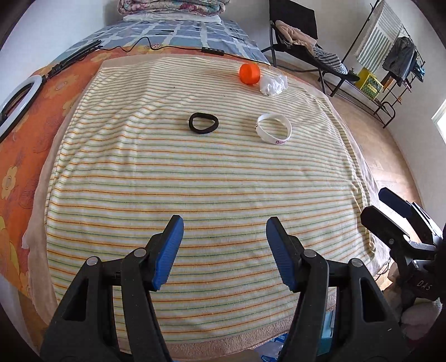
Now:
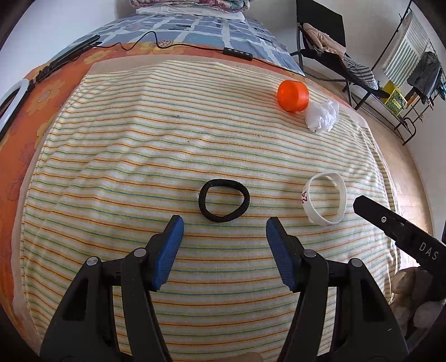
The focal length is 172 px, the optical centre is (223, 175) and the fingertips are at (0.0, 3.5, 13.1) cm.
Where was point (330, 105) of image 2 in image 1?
[279, 77]
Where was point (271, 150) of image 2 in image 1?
[233, 103]
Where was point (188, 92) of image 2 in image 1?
[178, 75]
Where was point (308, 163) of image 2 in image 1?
[260, 111]
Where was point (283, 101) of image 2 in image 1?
[242, 77]
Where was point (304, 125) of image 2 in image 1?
[259, 91]
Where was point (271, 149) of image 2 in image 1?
[232, 102]
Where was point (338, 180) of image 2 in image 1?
[285, 121]
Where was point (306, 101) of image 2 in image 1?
[258, 75]
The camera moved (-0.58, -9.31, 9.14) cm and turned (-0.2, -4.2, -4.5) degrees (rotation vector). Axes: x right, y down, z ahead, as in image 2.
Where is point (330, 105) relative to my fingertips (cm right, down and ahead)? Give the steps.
In image 1: (279, 77)
Lens distortion: too large to triangulate
Depth by eye ≈ 21.2 cm
Right of the camera ≈ 16.5 cm
Down from the camera ≈ -10.9 cm
Offset = (right, down, depth) − fingertips = (16.5, -10.9, 21.2) − (0.0, 3.5, 13.1) = (16.5, -14.4, 8.1) cm
Between the fingers? no
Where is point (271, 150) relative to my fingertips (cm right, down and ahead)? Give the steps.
In image 1: (233, 103)
Lens distortion: too large to triangulate
Depth by eye ≈ 17.7 cm
Right of the camera ≈ 5.1 cm
Down from the camera ≈ -2.7 cm
Offset = (right, down, depth) − fingertips = (5.1, -2.7, 17.7) − (0.0, 3.5, 13.1) = (5.1, -6.2, 4.6) cm
Between the fingers? no
